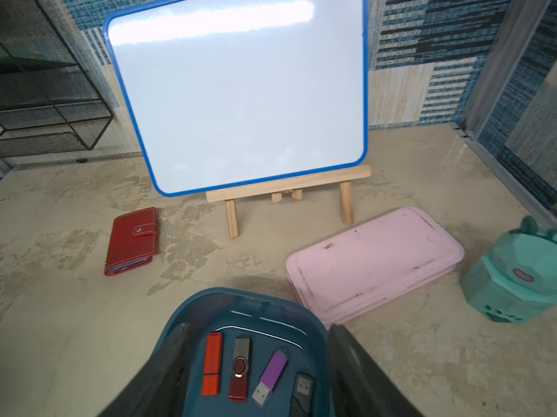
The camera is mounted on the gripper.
Could you estimate how far the dark red swivel drive located at (x=239, y=367) is from the camera?
(a) 25 cm (b) 11 cm (c) 7 cm (d) 16 cm
Answer:
(a) 25 cm
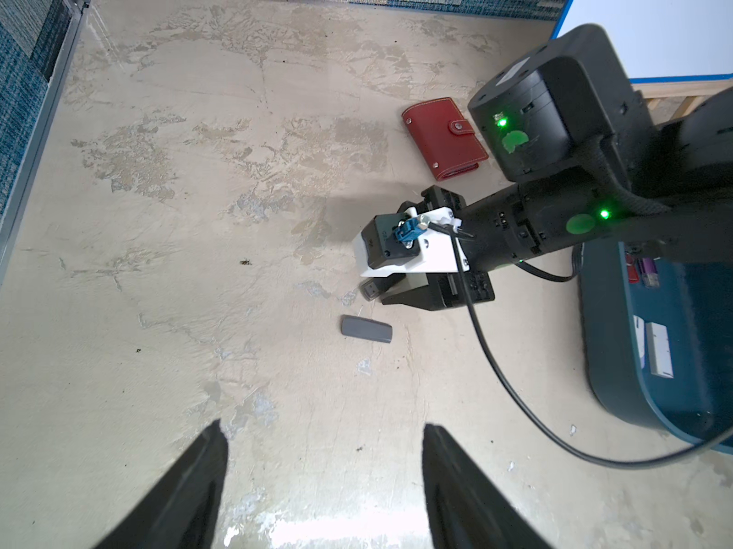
Could you estimate how far the worktop located at (x=187, y=237) is from the camera?
(a) 5 cm (b) 32 cm (c) 10 cm (d) 18 cm
Answer:
(b) 32 cm
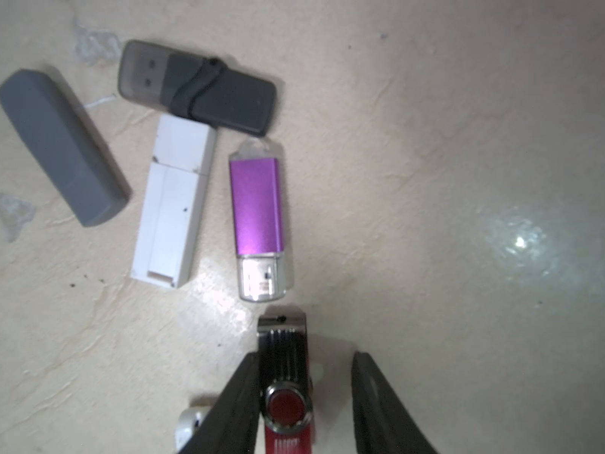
Could you estimate how far the white drive located at (x=173, y=213) is from the camera?
(a) 18 cm (b) 9 cm
Answer:
(b) 9 cm
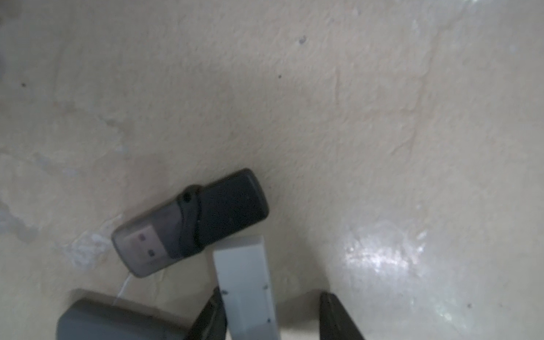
Could you estimate how far the grey drive located at (x=114, y=331) is from the camera?
(a) 16 cm (b) 29 cm (c) 5 cm (d) 9 cm
Answer:
(d) 9 cm
